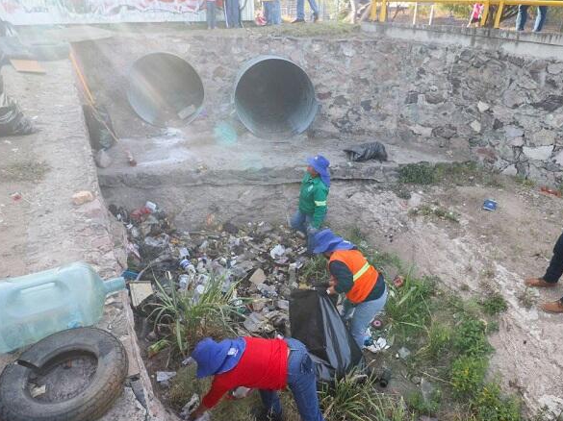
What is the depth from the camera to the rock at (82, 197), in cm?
353.7
